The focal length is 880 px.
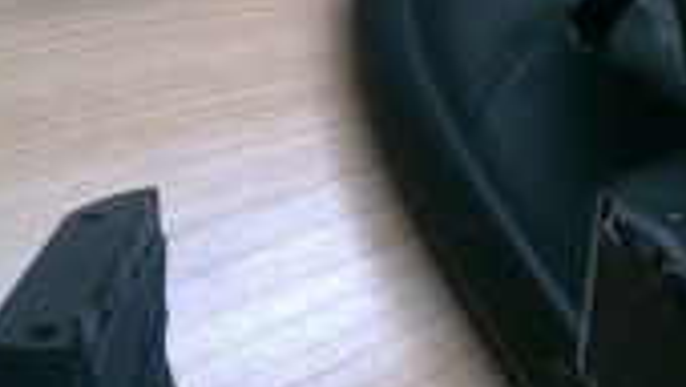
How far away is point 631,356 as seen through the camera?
0.096 metres

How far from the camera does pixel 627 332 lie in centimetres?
9.7

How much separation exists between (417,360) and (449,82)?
63 mm

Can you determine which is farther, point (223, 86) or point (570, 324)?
point (223, 86)

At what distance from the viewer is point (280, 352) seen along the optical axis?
17.3 cm

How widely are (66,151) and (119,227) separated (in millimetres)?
90

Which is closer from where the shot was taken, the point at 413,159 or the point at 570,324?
the point at 570,324

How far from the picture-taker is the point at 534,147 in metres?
0.207

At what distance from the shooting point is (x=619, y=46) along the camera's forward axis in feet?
0.769

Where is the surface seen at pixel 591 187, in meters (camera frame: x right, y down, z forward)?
(0.057, -0.001, 0.208)

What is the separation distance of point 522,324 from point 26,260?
9.8 centimetres

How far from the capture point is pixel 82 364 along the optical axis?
0.237 ft

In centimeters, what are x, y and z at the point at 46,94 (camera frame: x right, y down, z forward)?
(-6.2, -2.1, 18.1)

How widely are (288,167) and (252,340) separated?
43 mm

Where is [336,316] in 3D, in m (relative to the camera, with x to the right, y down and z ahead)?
(-0.001, 0.026, 0.182)

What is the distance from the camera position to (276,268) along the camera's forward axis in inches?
7.16

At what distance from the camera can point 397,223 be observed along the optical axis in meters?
0.200

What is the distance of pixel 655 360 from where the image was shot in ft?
0.299

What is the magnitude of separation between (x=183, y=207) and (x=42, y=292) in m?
0.102

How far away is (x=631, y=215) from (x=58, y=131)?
4.76 inches
